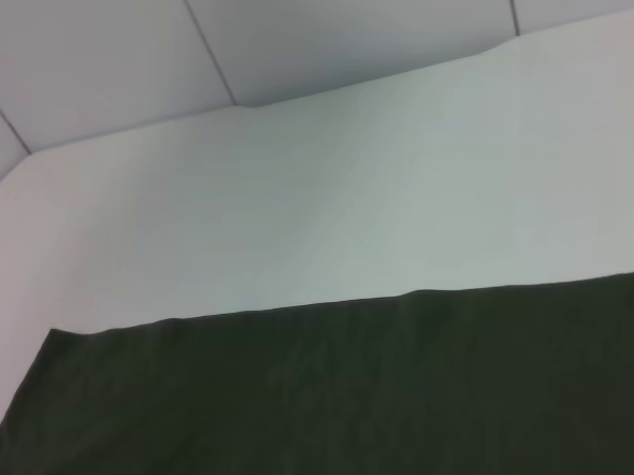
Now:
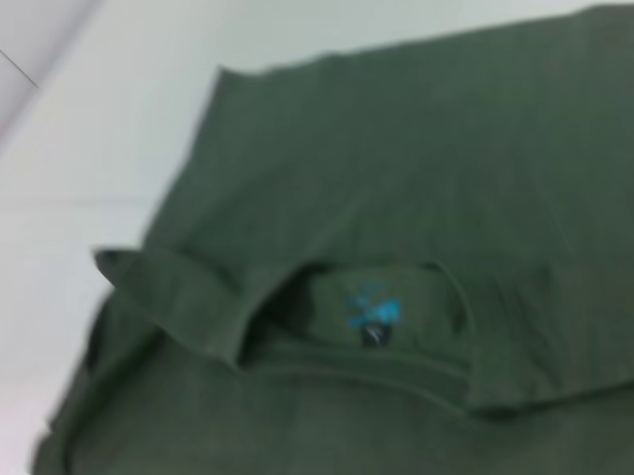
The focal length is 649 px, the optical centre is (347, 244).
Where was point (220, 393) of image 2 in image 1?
out of view
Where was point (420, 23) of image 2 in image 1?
[262, 293]
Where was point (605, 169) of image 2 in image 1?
[438, 470]
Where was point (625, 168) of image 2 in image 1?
[457, 470]
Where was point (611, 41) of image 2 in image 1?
[436, 328]
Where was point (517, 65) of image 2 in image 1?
[352, 346]
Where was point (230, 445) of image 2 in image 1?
out of view
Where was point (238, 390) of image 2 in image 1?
out of view
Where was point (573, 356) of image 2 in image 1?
out of view
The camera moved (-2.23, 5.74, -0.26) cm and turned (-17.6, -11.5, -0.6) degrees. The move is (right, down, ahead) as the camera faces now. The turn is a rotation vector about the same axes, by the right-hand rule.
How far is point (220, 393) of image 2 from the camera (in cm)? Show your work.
Same point in image 1: out of view, so can't triangulate
Depth by eye ≈ 42.3 cm
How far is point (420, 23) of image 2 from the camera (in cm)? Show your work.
Same point in image 1: (262, 293)
Lens distortion: small
Without the rotation = (262, 293) rotated by (17.6, 11.5, 0.6) degrees = (394, 90)
Shift in y = 90 − 23 = 67 px
Pixels from centre = 90 − 244 = -154 px
Depth = (focal length × move down − pixels from centre × move ahead) / shift = (649 × 5.74 − (-154) × (-0.26)) / 67 = (3725.26 − 40.04) / 67 = 3685.22 / 67 = 55.0 cm
